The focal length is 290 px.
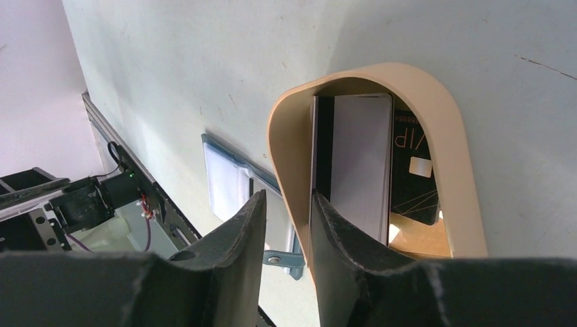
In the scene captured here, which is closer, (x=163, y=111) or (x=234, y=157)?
(x=234, y=157)

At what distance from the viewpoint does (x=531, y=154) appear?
0.12 meters

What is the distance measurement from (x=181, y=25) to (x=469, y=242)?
0.969ft

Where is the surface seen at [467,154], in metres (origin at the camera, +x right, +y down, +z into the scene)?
(0.082, -0.004, 0.134)

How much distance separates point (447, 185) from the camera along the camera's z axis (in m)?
0.12

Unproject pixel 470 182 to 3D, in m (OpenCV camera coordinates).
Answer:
(0.084, 0.009, 0.136)

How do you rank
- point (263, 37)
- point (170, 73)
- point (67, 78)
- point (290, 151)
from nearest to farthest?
point (290, 151), point (263, 37), point (170, 73), point (67, 78)

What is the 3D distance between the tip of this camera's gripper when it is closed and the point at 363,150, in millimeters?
47

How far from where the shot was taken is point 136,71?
411 mm

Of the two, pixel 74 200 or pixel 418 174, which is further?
pixel 74 200

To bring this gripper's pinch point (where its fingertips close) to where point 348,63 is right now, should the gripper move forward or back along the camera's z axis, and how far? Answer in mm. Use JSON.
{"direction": "forward", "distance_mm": 21}

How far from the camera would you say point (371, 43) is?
0.16 m

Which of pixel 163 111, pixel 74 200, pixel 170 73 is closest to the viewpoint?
pixel 170 73

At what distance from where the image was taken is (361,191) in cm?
16.1

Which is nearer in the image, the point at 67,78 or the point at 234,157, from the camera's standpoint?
the point at 234,157

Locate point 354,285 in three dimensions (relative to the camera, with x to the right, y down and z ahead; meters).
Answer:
(0.010, 0.020, 0.048)

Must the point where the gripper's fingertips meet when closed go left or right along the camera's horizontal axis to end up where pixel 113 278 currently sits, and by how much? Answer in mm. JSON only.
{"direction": "left", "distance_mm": 18}

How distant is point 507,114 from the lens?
0.12 metres

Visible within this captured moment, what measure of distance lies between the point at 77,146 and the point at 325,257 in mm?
921

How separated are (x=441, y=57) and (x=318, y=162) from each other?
84 millimetres

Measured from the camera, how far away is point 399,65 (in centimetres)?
13.9

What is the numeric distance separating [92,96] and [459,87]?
2.467 feet

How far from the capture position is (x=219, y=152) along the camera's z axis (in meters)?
0.30

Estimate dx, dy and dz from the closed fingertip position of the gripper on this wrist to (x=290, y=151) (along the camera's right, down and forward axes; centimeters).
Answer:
(0.1, -2.4, 3.6)

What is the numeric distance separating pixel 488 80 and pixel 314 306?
0.26 m

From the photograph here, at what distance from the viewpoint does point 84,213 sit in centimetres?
50.6

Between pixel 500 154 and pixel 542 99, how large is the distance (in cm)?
2.8
